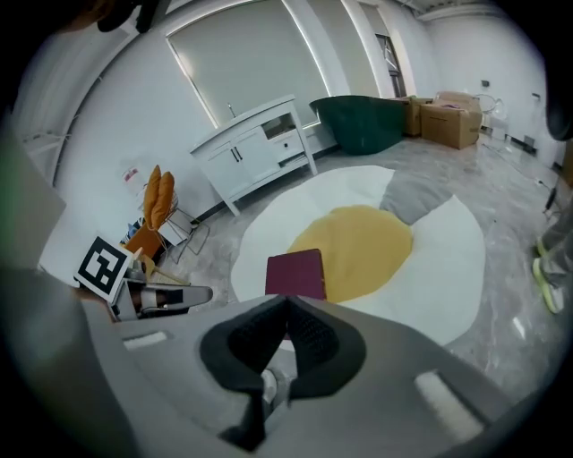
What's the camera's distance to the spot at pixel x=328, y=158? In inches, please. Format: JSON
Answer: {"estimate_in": 55.9}
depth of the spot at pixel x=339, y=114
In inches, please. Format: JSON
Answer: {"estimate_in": 36.2}
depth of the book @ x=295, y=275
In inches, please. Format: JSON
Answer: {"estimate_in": 12.9}
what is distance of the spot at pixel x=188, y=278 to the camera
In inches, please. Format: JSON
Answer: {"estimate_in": 36.9}
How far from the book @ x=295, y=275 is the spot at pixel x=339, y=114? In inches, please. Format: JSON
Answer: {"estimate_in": 53.1}
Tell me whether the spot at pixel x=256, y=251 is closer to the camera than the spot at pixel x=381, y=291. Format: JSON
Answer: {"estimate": false}
